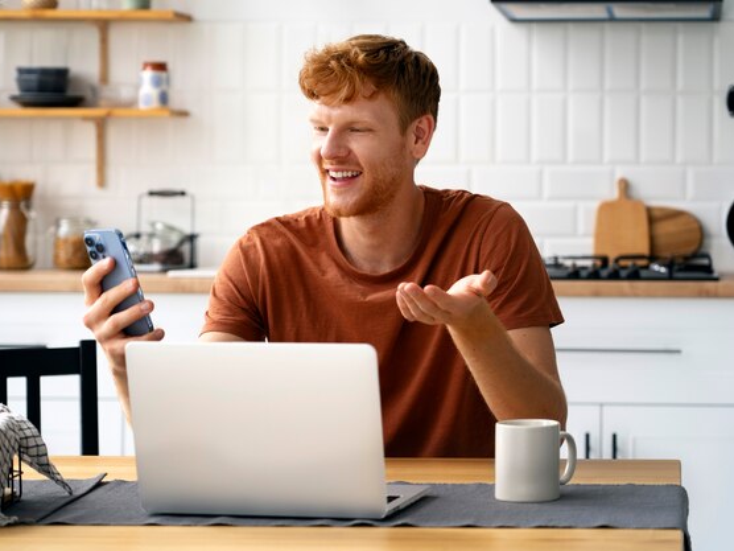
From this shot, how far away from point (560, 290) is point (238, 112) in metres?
1.28

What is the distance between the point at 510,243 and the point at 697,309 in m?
1.48

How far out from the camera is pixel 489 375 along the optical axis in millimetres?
2045

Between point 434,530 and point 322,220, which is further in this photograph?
point 322,220

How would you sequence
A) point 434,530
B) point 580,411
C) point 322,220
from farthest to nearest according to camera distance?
point 580,411, point 322,220, point 434,530

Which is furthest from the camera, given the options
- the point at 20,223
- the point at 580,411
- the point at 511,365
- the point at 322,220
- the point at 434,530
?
the point at 20,223

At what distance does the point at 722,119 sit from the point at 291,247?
2.16 metres

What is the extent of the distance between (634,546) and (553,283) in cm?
224

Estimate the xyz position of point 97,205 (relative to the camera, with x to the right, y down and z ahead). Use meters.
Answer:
(-0.86, -0.22, 4.45)

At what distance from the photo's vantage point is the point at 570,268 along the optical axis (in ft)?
12.7

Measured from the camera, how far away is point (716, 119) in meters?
4.19

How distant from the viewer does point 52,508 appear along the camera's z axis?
5.44ft

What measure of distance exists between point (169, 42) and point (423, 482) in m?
2.87

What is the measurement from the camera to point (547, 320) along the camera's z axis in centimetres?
227

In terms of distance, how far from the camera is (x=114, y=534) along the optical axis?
1.52 meters

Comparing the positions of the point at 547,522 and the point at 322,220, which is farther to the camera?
the point at 322,220

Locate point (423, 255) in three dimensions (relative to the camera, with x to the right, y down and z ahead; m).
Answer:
(0.09, -0.03, 2.36)

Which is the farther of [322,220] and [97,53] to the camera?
[97,53]

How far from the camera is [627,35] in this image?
4213mm

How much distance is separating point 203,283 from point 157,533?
2281 mm

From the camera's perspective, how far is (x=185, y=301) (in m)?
3.82

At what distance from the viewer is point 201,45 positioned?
14.3ft

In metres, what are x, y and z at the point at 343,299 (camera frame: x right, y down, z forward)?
(-0.04, 0.04, 2.34)
